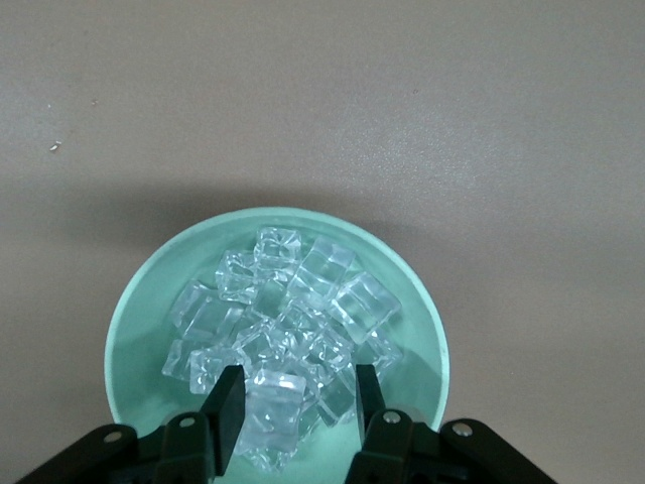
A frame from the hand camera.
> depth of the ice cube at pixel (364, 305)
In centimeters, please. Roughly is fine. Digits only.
17
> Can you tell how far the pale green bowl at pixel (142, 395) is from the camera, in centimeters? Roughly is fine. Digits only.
17
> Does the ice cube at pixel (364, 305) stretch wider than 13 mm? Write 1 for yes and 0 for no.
1
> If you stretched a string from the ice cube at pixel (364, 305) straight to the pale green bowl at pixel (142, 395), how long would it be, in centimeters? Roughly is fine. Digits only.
10
